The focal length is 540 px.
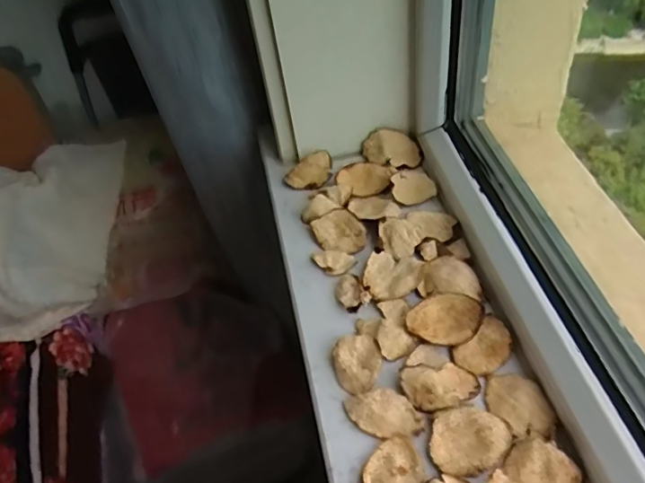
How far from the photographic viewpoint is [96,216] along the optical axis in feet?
3.168

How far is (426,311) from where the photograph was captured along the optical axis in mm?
427

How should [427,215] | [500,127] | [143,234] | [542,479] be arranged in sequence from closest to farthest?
1. [542,479]
2. [427,215]
3. [500,127]
4. [143,234]

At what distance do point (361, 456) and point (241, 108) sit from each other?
18.00 inches

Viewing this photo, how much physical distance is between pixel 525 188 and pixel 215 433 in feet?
2.014

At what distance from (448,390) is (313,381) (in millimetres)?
102

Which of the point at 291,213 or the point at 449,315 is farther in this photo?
the point at 291,213

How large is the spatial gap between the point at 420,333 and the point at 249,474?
0.637 metres

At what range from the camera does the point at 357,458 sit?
14.33 inches

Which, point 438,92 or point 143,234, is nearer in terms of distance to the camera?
point 438,92

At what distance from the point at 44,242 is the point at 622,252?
840 millimetres

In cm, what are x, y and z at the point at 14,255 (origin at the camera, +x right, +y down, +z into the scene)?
(-49.2, 2.2, 87.0)

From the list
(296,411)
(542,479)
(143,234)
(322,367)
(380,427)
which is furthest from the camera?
(143,234)

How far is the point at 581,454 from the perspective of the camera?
1.121 feet

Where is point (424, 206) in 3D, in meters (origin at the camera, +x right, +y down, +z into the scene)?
(0.096, -0.033, 0.514)

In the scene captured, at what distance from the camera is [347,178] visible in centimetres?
53.8

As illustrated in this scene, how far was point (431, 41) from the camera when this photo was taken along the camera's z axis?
0.482 m

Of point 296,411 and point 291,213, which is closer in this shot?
point 291,213

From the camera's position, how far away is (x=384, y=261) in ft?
1.542

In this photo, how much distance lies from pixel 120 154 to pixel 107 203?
115 mm

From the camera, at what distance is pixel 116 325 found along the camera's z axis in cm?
100.4

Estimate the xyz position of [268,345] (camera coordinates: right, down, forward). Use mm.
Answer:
(-97, 184, 968)

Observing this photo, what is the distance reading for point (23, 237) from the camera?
886 millimetres
